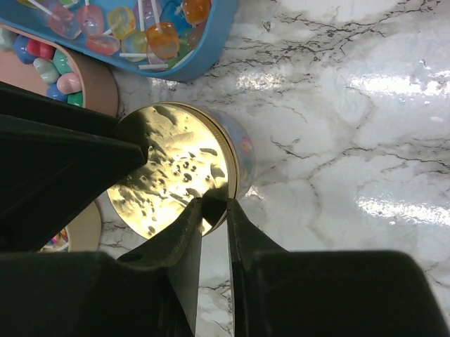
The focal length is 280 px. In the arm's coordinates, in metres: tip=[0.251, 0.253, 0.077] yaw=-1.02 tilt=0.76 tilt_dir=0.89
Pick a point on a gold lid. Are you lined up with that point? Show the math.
Gold lid: at (185, 166)
Where the gripper would land, going straight down: (215, 206)
Gap right in the image ≈ -0.015 m
Gap up in the image ≈ 0.022 m
Image right, in the arm's axes = (cos(yaw), sin(yaw)) = (cos(-1.02), sin(-1.02)) = (0.523, -0.852)
Image up, in the arm's axes = (-sin(yaw), cos(yaw)) = (0.852, 0.523)
Move = gap right × image right + gap up × image up = -0.015 × (0.523, -0.852) + 0.022 × (0.852, 0.523) = (0.011, 0.024) m
New position = tip + move = (0.251, 0.253) + (0.011, 0.024) = (0.262, 0.277) m
Distance to move = √(0.011² + 0.024²) = 0.026 m
Lined up (within 0.02 m)? 0.026 ≥ 0.02, so no
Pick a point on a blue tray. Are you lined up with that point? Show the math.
Blue tray: at (19, 17)
Where the gripper would land, going straight down: (215, 206)
Gap right in the image ≈ -0.168 m
Gap up in the image ≈ 0.126 m
Image right, in the arm's axes = (cos(yaw), sin(yaw)) = (cos(-1.02), sin(-1.02)) = (0.523, -0.852)
Image up, in the arm's axes = (-sin(yaw), cos(yaw)) = (0.852, 0.523)
Move = gap right × image right + gap up × image up = -0.168 × (0.523, -0.852) + 0.126 × (0.852, 0.523) = (0.019, 0.209) m
New position = tip + move = (0.251, 0.253) + (0.019, 0.209) = (0.270, 0.462) m
Distance to move = √(0.019² + 0.209²) = 0.210 m
Lined up (within 0.02 m)? 0.210 ≥ 0.02, so no
